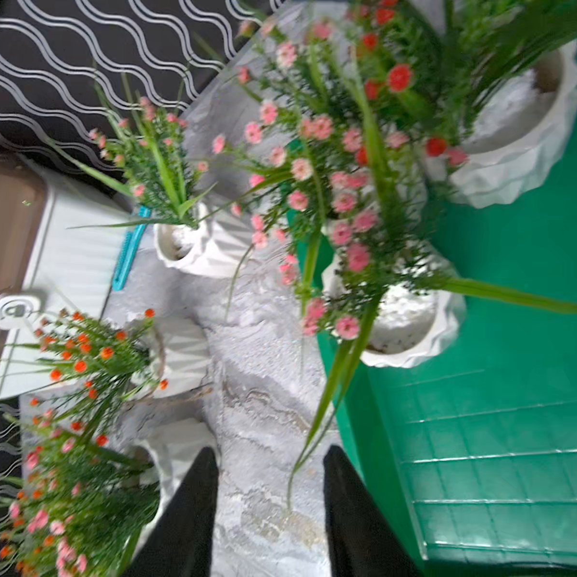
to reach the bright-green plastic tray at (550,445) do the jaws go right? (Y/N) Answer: Y
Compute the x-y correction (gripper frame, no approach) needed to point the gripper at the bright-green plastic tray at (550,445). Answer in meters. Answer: Go 0.186 metres to the right and 0.101 metres down.
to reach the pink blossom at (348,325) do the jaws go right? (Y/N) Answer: Y
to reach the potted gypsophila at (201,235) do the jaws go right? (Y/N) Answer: N
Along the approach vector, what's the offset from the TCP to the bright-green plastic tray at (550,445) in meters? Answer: 0.088 metres from the fingertips.
